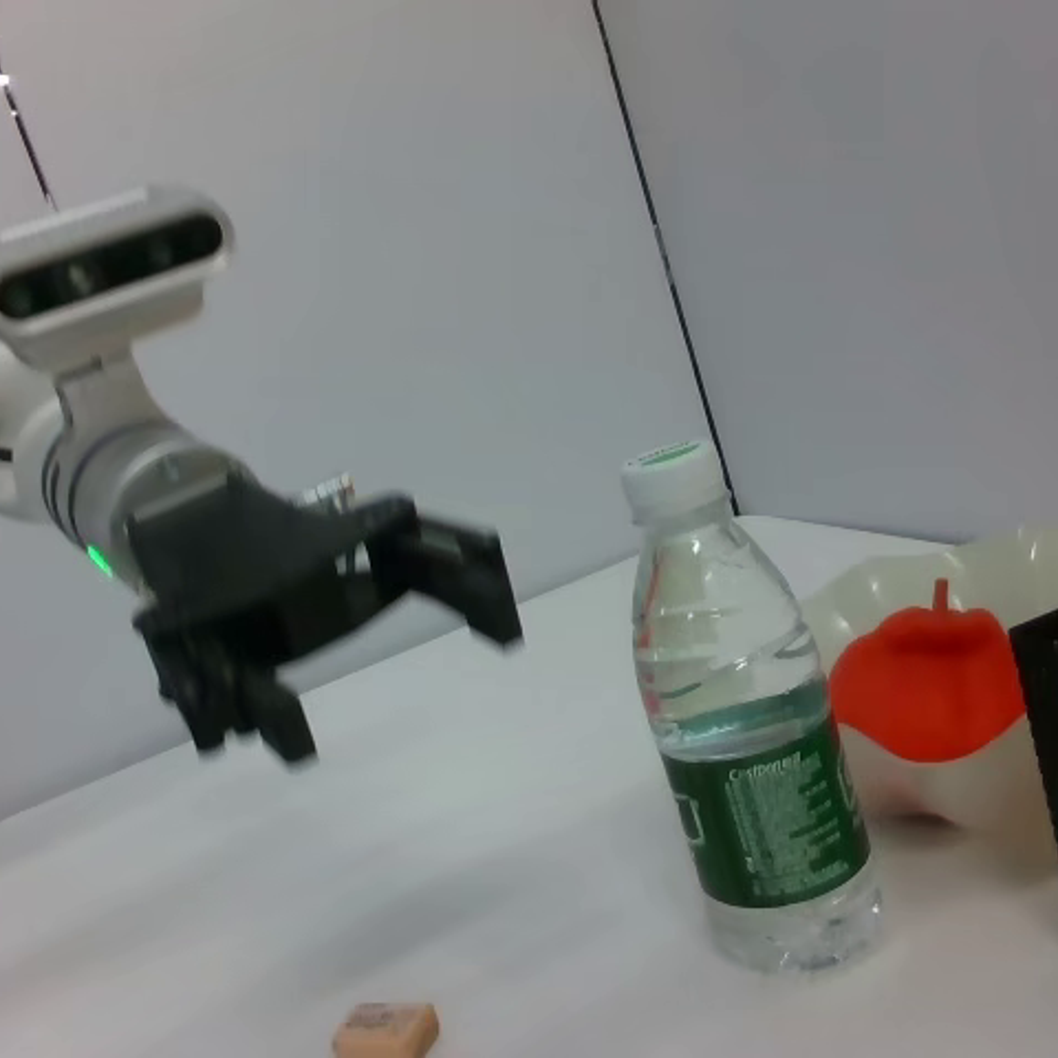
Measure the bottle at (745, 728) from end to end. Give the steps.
Physical size ~ 17.8 cm
Endpoints: (663, 451), (816, 969)
Size in pixels = sqrt((816 - 663)**2 + (969 - 451)**2) = 540 px
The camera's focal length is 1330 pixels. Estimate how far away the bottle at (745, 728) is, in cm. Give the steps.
Depth = focal length * physical size / size in pixels = 1330 * 17.8 / 540 = 43.8 cm
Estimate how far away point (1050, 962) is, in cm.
41.5
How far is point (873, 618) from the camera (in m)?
0.624
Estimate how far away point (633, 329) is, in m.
0.993
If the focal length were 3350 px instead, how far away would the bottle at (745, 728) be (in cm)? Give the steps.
Depth = focal length * physical size / size in pixels = 3350 * 17.8 / 540 = 110.4 cm
